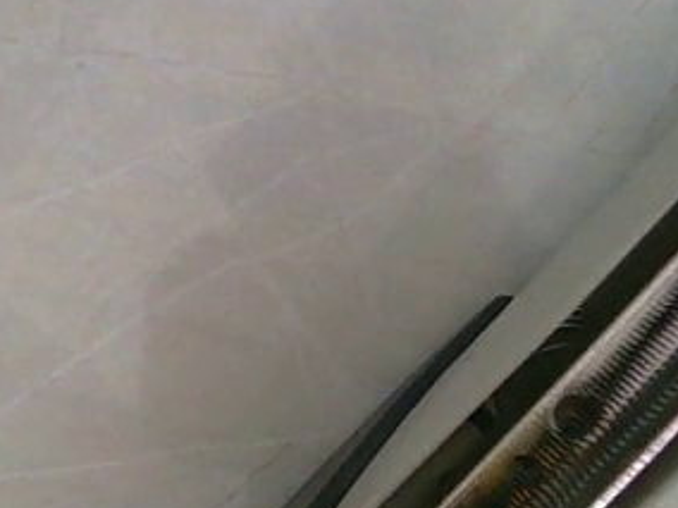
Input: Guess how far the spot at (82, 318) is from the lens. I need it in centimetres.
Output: 12.9 cm
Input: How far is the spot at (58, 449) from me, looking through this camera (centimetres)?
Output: 13.3 cm
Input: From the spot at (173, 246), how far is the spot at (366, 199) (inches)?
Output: 1.1 in
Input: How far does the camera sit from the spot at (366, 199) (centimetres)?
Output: 12.5 cm
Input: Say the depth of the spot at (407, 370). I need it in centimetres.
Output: 12.9 cm
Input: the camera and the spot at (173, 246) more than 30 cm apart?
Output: no
